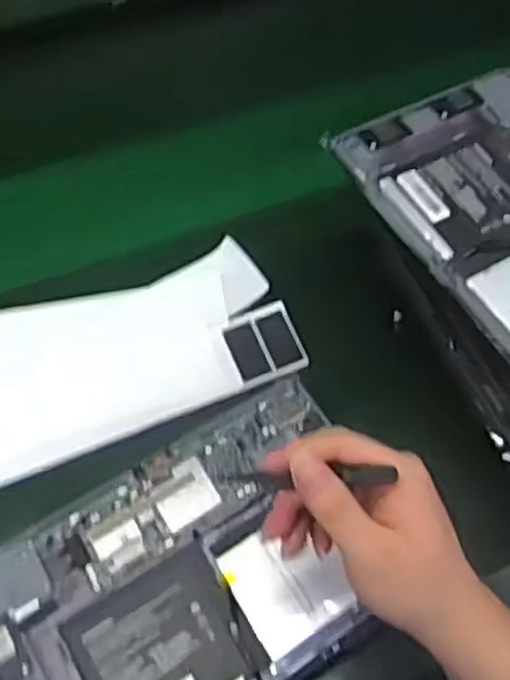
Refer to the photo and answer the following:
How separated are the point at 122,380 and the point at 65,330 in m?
0.06

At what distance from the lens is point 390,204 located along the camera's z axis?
1.617ft

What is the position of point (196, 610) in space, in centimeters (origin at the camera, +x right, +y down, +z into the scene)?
(-3.5, 16.6, 48.4)

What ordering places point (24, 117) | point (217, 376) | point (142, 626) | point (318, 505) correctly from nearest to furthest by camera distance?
point (318, 505), point (142, 626), point (217, 376), point (24, 117)

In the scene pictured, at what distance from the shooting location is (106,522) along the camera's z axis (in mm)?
514

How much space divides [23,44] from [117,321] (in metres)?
0.40

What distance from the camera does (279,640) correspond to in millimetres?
574

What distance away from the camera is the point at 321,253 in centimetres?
66.8

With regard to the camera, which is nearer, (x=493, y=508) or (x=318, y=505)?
(x=318, y=505)

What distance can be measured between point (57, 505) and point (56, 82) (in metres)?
0.53

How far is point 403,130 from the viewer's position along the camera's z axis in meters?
0.53

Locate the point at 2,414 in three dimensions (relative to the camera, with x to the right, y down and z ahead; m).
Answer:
(-0.189, 0.056, 0.606)

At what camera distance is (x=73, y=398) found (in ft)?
2.01

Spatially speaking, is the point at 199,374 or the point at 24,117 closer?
the point at 199,374

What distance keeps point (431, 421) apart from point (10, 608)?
30.8cm

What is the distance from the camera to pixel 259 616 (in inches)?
22.88

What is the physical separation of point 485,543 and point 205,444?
219mm

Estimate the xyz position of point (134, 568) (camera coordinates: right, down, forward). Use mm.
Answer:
(-75, 144, 500)

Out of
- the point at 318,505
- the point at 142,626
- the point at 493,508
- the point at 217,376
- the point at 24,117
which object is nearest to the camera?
the point at 318,505

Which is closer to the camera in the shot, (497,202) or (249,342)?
(497,202)

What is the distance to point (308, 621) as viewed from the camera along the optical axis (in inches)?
22.88

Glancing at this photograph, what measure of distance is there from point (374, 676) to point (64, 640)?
0.20 meters

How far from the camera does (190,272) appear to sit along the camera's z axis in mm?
635
